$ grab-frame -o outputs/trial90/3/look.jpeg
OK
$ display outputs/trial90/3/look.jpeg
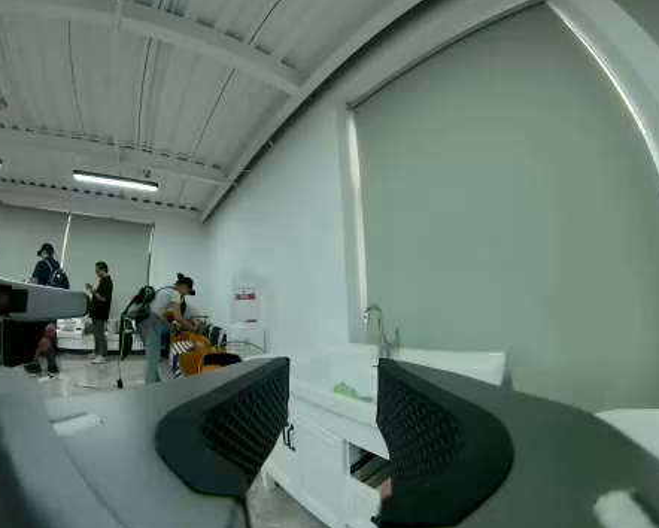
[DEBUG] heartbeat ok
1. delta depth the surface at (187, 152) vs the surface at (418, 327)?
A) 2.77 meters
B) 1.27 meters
B)
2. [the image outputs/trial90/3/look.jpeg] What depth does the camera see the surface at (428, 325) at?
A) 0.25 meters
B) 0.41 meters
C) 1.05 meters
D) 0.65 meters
C)
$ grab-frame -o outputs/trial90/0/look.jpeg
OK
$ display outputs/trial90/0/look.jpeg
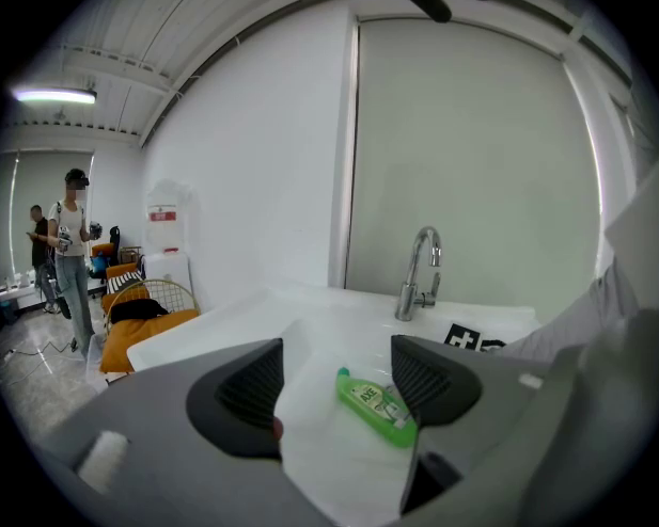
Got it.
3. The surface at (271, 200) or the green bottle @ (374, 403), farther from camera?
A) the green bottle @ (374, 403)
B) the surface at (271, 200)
B)
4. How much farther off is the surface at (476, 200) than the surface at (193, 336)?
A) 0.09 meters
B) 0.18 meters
B)
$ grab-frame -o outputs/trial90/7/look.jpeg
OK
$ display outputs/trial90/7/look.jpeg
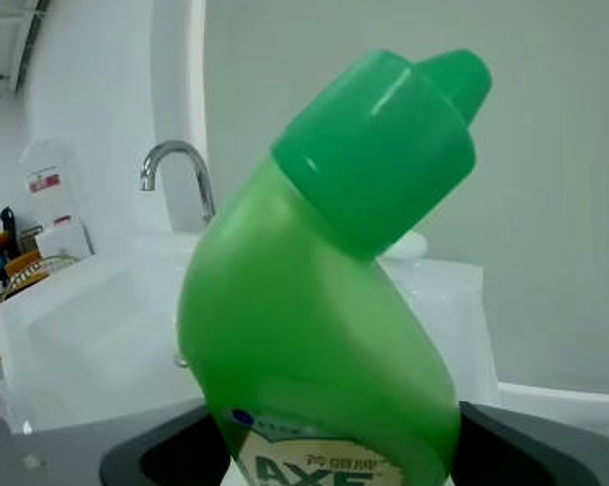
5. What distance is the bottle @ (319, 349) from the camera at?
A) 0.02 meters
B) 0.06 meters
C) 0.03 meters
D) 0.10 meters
B)
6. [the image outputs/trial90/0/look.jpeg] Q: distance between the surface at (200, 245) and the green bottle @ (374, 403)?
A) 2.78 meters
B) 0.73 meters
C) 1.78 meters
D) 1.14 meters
D)
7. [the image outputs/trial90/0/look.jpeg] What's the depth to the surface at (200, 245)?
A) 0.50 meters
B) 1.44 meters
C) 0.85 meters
C)
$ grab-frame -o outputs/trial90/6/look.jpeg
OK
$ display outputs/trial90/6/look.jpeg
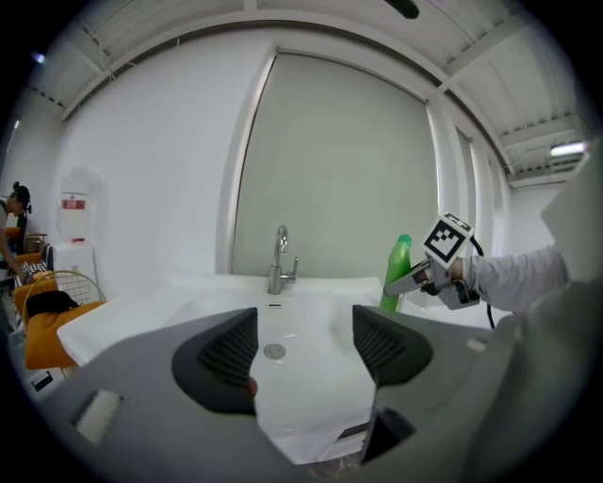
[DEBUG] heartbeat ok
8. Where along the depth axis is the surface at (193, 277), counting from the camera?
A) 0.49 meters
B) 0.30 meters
A)
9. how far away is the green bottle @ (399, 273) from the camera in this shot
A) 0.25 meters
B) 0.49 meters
A)
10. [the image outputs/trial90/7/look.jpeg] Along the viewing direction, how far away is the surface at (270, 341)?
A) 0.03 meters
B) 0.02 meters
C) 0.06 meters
C)
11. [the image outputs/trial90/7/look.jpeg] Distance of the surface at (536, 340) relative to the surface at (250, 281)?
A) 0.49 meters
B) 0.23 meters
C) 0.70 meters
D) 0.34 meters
C)
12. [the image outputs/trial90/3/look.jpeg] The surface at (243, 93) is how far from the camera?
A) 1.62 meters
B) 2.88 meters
A)
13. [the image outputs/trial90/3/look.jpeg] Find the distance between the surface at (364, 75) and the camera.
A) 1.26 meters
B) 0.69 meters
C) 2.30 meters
A)
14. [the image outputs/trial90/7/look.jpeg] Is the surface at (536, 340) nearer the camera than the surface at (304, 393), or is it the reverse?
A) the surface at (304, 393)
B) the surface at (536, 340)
A)
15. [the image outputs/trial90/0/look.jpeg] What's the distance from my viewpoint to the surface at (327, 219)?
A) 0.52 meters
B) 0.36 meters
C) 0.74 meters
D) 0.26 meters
A)
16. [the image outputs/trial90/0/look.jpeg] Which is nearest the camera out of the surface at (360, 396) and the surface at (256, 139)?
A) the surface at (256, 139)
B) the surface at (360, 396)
B)
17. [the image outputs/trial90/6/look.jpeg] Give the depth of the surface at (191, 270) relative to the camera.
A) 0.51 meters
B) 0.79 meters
A)
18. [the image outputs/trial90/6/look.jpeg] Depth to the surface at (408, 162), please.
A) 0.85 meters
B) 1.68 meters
A)
